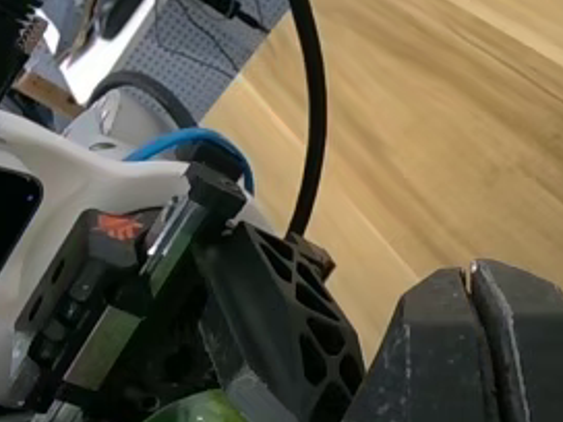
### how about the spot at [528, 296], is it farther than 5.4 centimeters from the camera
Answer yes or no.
yes

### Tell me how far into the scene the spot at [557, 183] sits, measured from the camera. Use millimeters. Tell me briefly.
The estimated depth of the spot at [557, 183] from the camera is 392 millimeters.

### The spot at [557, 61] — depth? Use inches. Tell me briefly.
In camera coordinates, the spot at [557, 61] has a depth of 16.6 inches.

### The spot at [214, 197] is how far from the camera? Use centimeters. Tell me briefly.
In camera coordinates, the spot at [214, 197] has a depth of 16.9 centimeters.

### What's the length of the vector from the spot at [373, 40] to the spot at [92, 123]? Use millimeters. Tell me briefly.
The estimated distance from the spot at [92, 123] to the spot at [373, 40] is 304 millimeters.

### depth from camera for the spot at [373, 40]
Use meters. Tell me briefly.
The estimated depth of the spot at [373, 40] from the camera is 0.560 meters.

